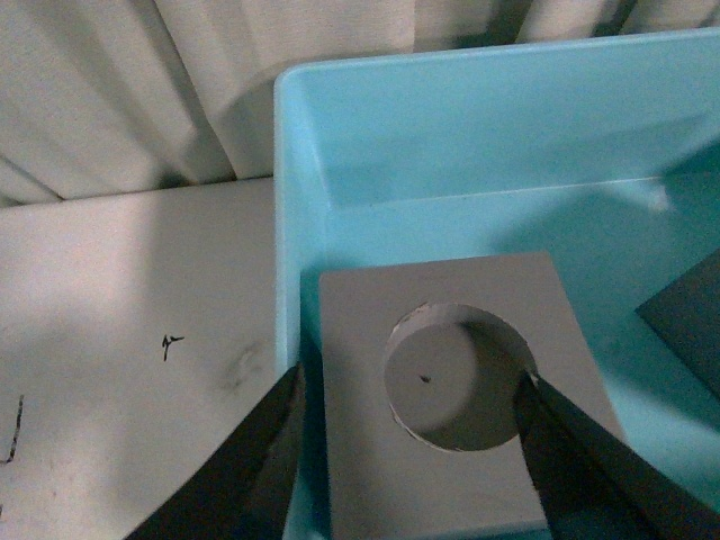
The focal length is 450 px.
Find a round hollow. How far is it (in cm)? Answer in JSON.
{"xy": [456, 365], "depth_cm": 16.9}
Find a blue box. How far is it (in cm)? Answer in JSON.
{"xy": [574, 151], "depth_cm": 26.4}
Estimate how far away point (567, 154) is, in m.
0.266
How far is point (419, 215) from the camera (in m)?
0.282
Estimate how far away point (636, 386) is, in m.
0.230
